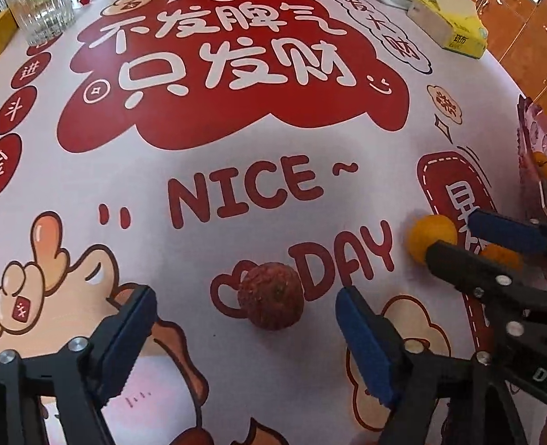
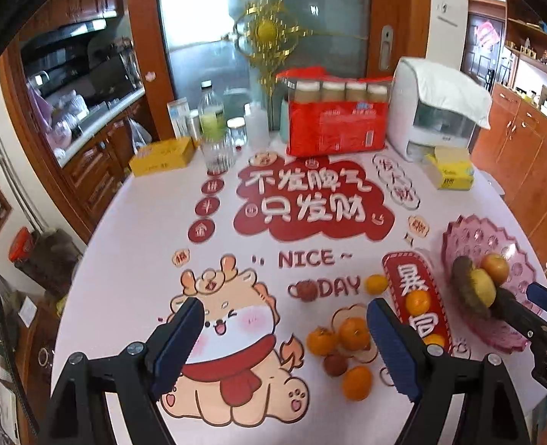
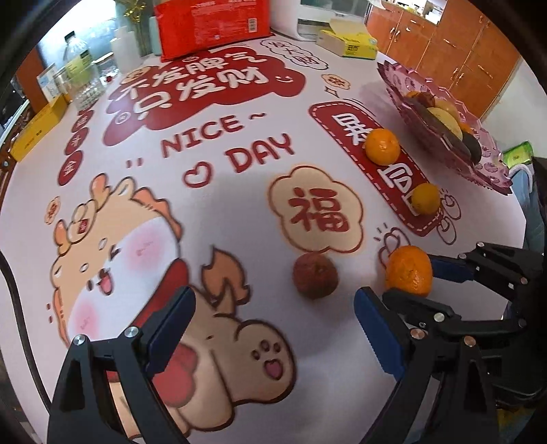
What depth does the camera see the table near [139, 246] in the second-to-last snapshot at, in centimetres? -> Approx. 42.1 cm.
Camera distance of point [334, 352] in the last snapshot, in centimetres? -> Approx. 13.0 cm.
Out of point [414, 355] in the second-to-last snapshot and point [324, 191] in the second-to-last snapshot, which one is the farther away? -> Point [324, 191] in the second-to-last snapshot.
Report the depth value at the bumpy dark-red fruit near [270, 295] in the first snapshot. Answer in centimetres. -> Approx. 11.4 cm.
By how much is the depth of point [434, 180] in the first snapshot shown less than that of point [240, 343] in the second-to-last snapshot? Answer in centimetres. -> 10.0 cm.
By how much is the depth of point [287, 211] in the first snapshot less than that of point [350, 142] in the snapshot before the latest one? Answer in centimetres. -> 41.0 cm.
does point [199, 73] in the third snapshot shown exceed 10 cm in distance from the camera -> Yes.
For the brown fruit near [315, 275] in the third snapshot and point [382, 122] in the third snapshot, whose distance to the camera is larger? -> Point [382, 122] in the third snapshot.
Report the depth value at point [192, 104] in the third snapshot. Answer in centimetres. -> Approx. 22.6 cm.
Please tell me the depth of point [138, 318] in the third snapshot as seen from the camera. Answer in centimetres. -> Approx. 12.8 cm.
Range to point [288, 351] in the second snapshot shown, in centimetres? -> Approx. 28.0 cm.
